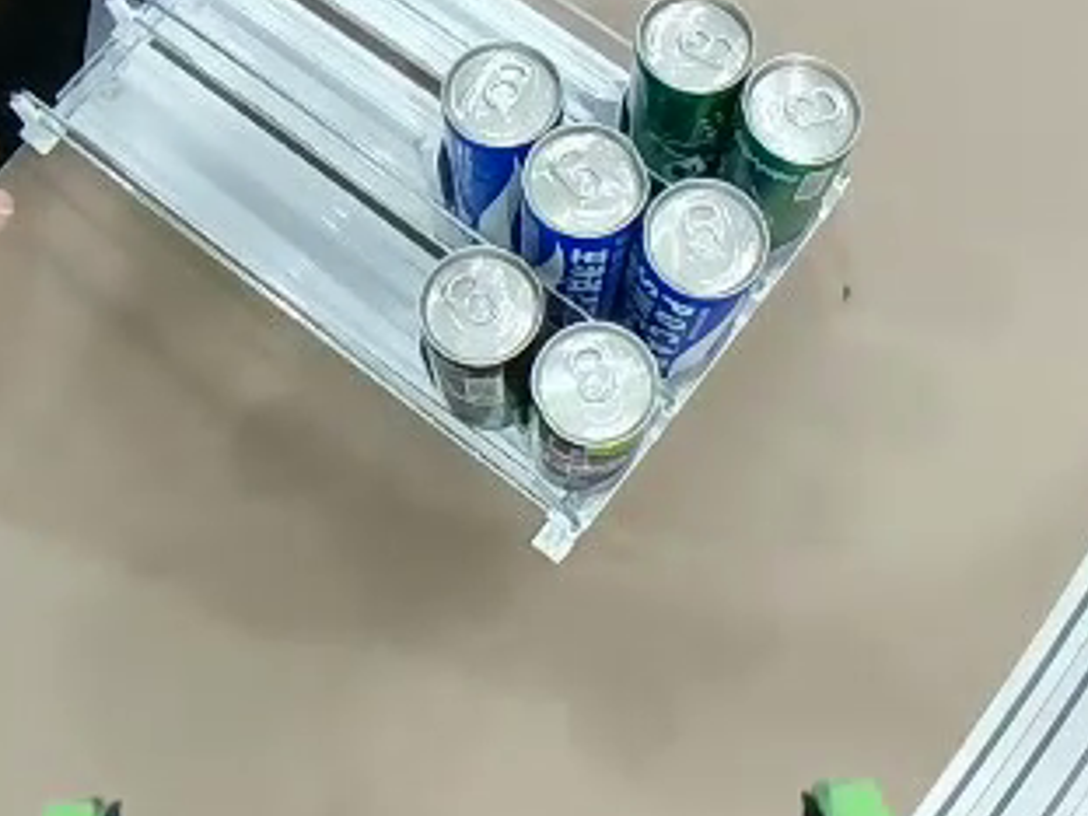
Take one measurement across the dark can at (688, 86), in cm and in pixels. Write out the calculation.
Actual size ≈ 4.4 cm
Endpoints: (634, 78), (735, 93)
Size in the image = sqrt((735 - 634)^2 + (93 - 78)^2) = 102 px
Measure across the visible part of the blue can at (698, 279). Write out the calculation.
Actual size ≈ 4.5 cm
Endpoints: (642, 246), (738, 303)
Size in the image = sqrt((738 - 642)^2 + (303 - 246)^2) = 112 px
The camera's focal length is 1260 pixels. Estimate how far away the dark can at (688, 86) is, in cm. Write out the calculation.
Distance = focal length * actual size / size in the image = 1260 * 4.4 / 102 = 54.4 cm
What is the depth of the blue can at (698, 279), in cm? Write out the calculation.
Distance = focal length * actual size / size in the image = 1260 * 4.5 / 112 = 50.6 cm
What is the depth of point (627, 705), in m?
0.597
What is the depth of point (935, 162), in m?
0.652
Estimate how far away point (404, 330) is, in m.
0.634
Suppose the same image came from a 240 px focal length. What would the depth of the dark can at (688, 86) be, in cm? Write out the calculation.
Distance = focal length * actual size / size in the image = 240 * 4.4 / 102 = 10.4 cm
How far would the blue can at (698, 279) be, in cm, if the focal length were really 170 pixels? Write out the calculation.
Distance = focal length * actual size / size in the image = 170 * 4.5 / 112 = 6.8 cm
